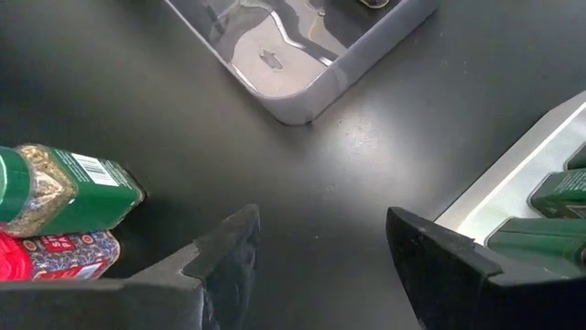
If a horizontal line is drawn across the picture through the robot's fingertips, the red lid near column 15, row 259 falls below it.
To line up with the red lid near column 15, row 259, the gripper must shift left.
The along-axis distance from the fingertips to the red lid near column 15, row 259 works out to 41 millimeters.
